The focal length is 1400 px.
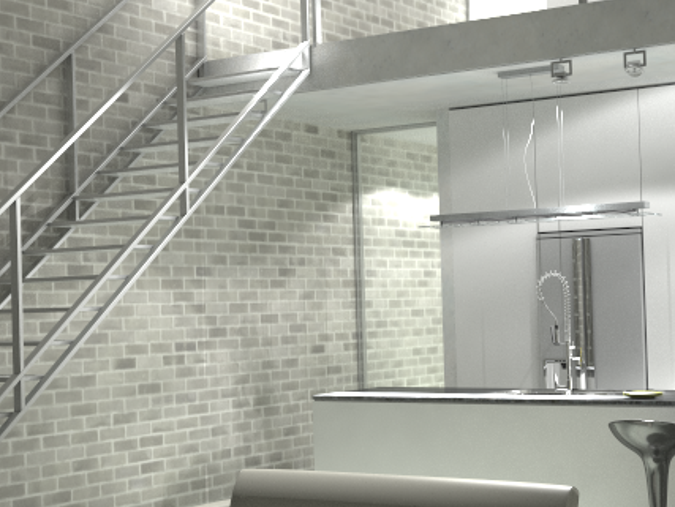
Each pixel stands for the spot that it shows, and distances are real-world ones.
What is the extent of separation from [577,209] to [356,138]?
3323mm

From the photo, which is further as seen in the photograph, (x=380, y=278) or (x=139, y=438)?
(x=380, y=278)

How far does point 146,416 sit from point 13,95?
92.1 inches

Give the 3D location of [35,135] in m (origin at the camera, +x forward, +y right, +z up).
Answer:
(8.40, -1.83, 0.72)

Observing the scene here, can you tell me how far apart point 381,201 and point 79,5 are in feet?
11.9

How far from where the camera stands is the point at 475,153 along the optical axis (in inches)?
413

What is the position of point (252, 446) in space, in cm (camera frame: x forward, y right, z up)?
(1028, -63, -142)

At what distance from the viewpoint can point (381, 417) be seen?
868 cm

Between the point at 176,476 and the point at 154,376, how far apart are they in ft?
2.37

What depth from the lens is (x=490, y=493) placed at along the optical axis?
256 inches

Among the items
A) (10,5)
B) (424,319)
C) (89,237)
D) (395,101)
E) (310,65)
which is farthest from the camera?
(424,319)

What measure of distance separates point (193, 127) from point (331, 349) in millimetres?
2734

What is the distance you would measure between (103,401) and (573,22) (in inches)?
146

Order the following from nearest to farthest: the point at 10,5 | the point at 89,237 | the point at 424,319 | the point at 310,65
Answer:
the point at 10,5
the point at 89,237
the point at 310,65
the point at 424,319

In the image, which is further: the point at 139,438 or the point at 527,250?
the point at 527,250

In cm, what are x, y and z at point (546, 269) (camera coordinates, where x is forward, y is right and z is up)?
(1015, 147, -11)

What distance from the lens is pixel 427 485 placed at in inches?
263

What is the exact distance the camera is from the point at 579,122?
33.1 ft

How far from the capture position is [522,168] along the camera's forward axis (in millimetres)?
10295

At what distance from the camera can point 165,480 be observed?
9.36m

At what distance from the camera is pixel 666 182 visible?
977cm

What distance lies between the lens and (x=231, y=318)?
33.2ft

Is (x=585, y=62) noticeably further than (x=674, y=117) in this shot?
No
